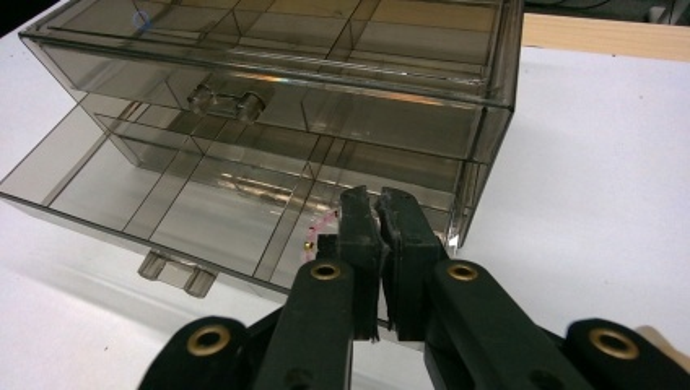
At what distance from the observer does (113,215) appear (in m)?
0.23

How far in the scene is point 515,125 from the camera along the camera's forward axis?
0.25 meters

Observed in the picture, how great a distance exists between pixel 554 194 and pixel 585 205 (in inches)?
0.69

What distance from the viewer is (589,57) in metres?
0.28

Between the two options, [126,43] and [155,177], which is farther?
[155,177]

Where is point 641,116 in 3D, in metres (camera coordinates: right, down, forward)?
(0.207, -0.055, 0.244)

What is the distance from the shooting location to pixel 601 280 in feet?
0.60

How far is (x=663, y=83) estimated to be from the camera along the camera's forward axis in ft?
0.85

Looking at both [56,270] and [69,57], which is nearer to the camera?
[69,57]

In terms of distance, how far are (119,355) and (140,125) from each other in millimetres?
126

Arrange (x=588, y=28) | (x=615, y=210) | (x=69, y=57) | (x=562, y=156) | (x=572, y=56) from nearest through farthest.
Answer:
(x=69, y=57) < (x=615, y=210) < (x=562, y=156) < (x=572, y=56) < (x=588, y=28)

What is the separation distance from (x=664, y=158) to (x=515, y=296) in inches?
5.64

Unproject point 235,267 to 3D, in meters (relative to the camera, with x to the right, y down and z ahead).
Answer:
(-0.063, 0.042, 0.205)

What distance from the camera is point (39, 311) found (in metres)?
0.20

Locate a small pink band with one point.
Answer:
(323, 223)

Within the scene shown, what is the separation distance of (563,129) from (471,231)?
11.0 cm

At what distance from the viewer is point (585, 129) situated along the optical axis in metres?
0.24

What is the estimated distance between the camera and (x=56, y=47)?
0.561 ft
